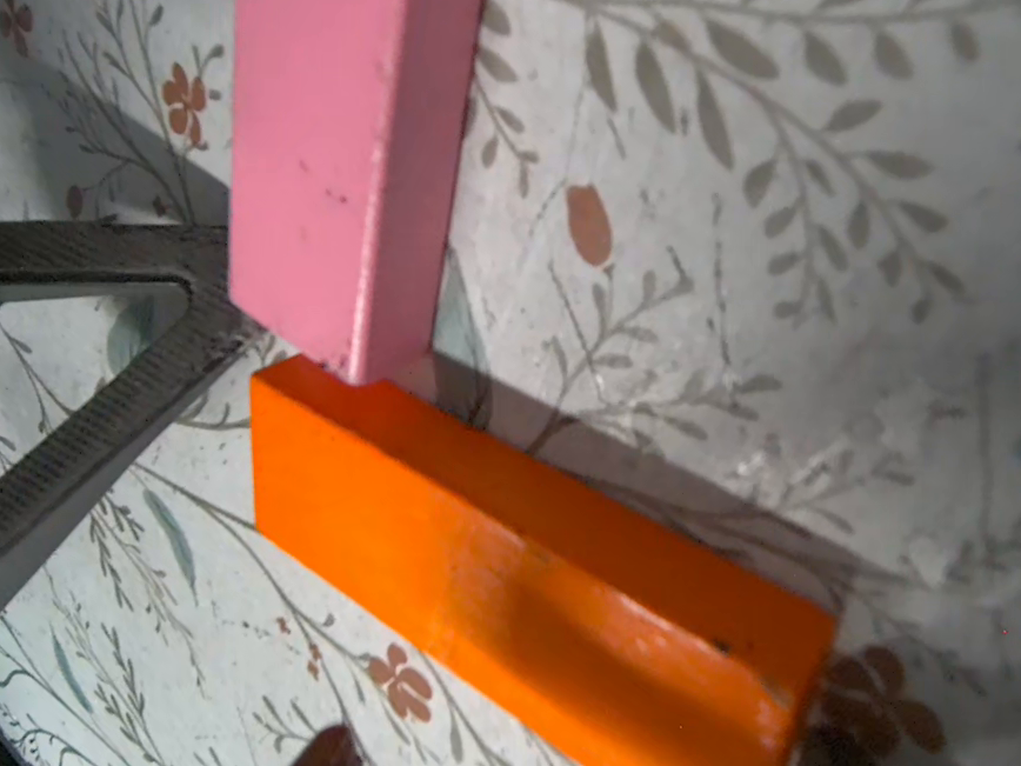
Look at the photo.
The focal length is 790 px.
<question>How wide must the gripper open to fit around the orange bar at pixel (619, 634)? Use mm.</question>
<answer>30 mm</answer>
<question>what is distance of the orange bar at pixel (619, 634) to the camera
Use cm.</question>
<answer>Looks like 9.3 cm.</answer>
